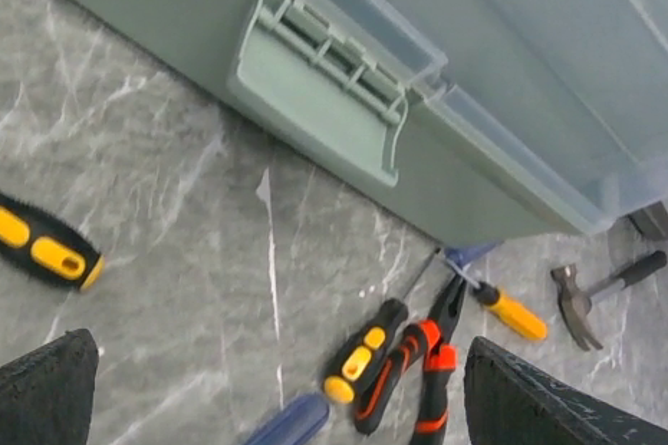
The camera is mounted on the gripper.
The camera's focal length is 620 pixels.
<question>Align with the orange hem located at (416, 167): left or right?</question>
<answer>Not in frame.</answer>
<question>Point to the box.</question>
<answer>(502, 82)</answer>
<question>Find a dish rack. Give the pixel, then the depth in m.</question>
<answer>No dish rack visible.</answer>
